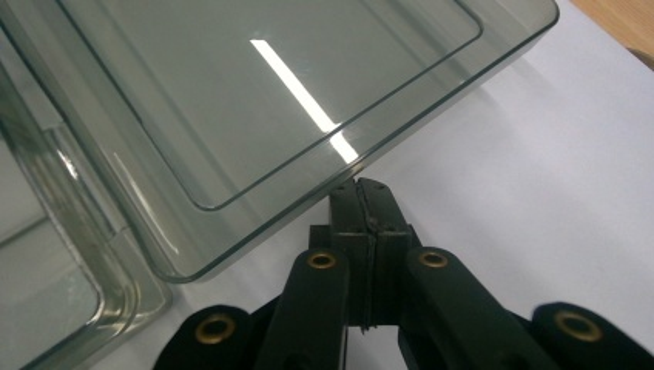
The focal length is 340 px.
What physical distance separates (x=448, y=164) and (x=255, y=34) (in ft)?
0.270

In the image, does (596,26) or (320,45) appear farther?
(596,26)

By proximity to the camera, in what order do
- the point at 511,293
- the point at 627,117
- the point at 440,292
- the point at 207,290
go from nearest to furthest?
the point at 440,292 < the point at 207,290 < the point at 511,293 < the point at 627,117

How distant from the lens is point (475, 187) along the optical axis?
12.1cm

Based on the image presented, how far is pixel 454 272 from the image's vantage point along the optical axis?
0.066 metres

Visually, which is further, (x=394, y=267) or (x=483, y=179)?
(x=483, y=179)

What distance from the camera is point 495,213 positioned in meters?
0.118

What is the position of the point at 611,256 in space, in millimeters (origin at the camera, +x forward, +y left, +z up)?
(117, -100, -25)

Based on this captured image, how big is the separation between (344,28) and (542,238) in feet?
0.339

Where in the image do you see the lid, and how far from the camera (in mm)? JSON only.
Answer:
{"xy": [300, 85], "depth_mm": 124}

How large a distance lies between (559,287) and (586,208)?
0.032 metres

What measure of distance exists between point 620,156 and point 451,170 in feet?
0.230

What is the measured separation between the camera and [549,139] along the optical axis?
0.130 meters

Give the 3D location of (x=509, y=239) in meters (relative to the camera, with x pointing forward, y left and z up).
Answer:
(0.116, -0.064, -0.019)

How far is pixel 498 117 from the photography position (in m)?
0.131

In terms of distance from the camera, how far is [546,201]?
12.1 centimetres

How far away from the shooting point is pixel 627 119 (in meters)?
0.135

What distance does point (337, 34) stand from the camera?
0.415 ft
